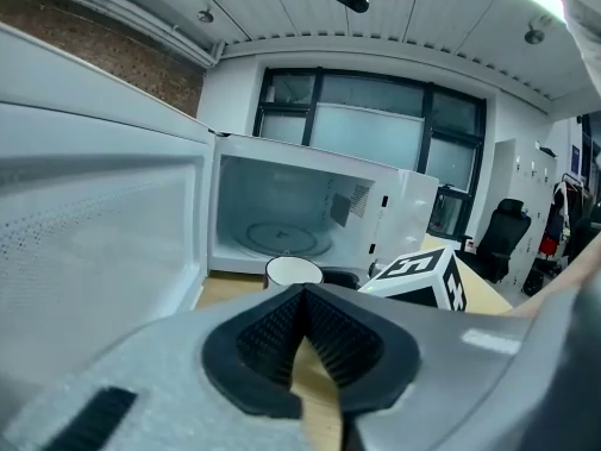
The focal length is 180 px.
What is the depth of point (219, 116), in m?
2.79
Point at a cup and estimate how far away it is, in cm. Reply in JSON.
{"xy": [294, 271], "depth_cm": 22.3}
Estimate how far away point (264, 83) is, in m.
2.82
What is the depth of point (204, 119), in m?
2.89
